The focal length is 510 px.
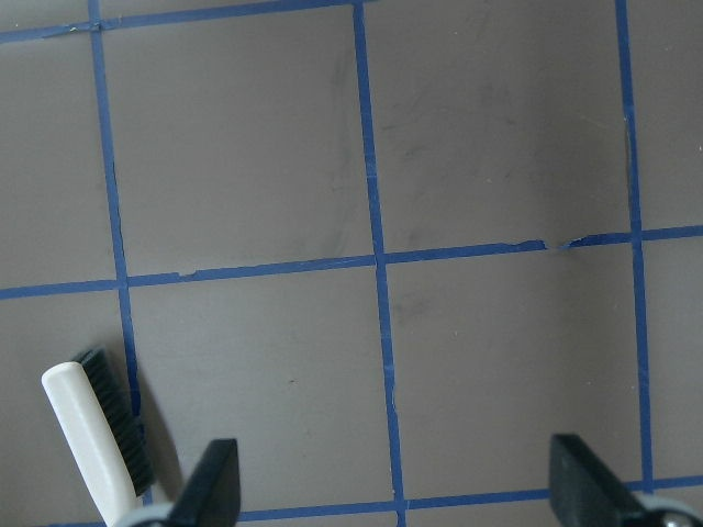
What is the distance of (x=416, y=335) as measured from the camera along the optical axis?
1.565 feet

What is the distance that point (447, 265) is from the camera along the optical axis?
471 mm

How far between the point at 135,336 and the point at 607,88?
1.618 feet

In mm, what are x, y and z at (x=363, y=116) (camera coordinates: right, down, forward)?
(4, -130, 463)

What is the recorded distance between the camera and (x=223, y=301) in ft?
1.569

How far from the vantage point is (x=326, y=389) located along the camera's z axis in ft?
1.583

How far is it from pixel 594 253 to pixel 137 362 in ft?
1.448

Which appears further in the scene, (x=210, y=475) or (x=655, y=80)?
(x=655, y=80)

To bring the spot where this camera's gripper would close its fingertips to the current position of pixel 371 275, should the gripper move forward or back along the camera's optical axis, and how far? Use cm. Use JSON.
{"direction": "forward", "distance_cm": 31.4}

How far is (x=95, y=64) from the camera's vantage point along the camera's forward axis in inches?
18.22

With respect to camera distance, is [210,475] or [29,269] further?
[29,269]

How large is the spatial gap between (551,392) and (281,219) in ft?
0.989

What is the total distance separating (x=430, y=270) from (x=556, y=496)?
1.102 feet

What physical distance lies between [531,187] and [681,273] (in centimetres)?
16.1

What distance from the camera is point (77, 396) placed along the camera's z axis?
0.430 m

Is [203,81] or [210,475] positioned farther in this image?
[203,81]

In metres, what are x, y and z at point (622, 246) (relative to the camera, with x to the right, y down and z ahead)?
(0.243, -0.012, 0.467)

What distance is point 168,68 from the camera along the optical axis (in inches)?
18.19

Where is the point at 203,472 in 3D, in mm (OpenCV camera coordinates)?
(-38, 52, 123)

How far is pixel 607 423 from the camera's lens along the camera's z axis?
0.479 m

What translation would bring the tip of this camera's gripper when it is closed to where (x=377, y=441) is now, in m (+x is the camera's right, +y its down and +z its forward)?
(0.007, 0.114, 0.326)

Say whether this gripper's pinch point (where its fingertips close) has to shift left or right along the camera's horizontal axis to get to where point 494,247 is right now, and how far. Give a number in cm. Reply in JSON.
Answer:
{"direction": "right", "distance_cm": 11.5}

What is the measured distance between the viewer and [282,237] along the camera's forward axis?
0.473 metres

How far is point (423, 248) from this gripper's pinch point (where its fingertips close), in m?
0.323

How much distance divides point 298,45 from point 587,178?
289 mm
